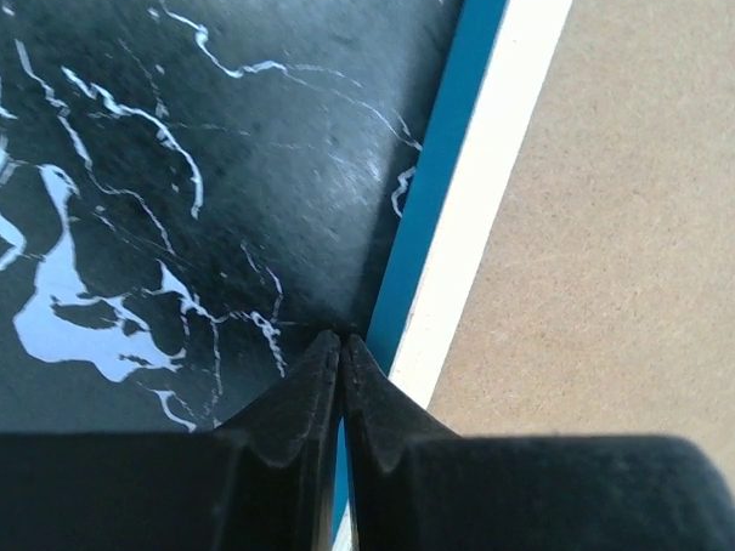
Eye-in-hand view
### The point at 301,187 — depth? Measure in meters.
0.13 m

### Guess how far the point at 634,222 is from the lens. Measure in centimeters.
17 cm

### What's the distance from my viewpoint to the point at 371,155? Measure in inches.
5 in

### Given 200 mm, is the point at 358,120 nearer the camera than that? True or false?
true

